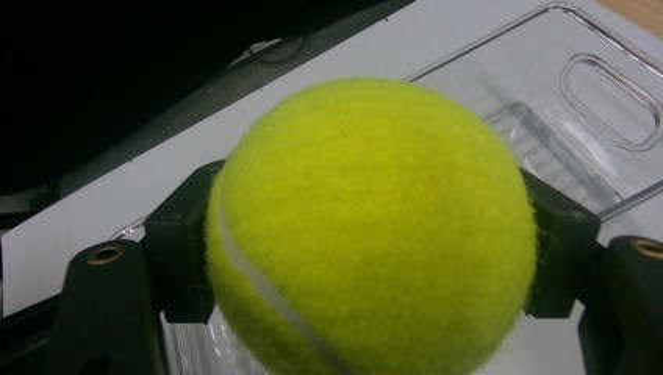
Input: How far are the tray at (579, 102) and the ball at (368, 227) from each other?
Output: ~23 cm
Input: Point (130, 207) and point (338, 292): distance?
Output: ~27 cm
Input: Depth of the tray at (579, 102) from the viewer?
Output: ~22 cm
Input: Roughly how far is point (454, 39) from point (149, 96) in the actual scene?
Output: ~104 cm
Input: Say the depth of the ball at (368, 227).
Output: ~5 cm
